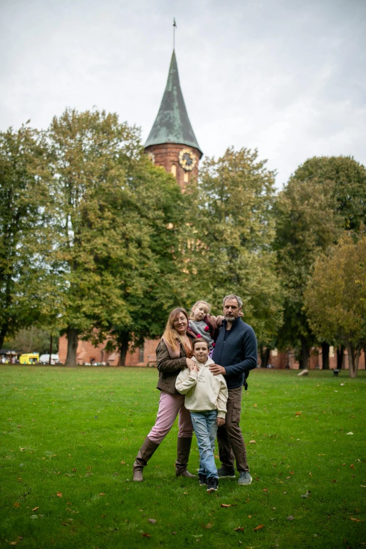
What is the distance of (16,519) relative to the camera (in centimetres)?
519

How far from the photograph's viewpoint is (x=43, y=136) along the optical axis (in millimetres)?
32688

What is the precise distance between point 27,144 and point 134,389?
67.9ft

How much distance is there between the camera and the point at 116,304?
103 feet

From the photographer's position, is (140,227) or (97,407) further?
(140,227)

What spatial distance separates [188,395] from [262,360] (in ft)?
157

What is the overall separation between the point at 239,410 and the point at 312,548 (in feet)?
7.22

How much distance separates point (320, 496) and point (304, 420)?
18.7 ft

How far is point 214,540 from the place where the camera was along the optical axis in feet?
15.9

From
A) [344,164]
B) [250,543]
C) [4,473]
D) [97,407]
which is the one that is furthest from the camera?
[344,164]

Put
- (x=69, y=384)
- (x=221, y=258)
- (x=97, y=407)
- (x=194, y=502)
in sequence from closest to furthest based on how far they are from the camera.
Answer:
1. (x=194, y=502)
2. (x=97, y=407)
3. (x=69, y=384)
4. (x=221, y=258)

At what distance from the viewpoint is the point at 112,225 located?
32.6 meters

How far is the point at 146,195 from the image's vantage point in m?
34.5

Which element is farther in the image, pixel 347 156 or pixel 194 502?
pixel 347 156

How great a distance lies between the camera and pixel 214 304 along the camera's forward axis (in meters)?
31.4

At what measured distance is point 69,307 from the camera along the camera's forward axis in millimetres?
30891

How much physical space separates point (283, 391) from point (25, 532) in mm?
13501

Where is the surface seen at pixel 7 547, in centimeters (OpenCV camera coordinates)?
(-156, 241, 457)

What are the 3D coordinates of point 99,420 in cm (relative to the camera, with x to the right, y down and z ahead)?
(-180, 312, 1106)

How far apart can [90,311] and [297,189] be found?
719 inches

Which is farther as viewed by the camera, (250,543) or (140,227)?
(140,227)

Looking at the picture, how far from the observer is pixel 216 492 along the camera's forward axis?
6207 millimetres

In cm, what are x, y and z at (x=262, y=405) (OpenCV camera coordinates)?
(215, 355, 1399)
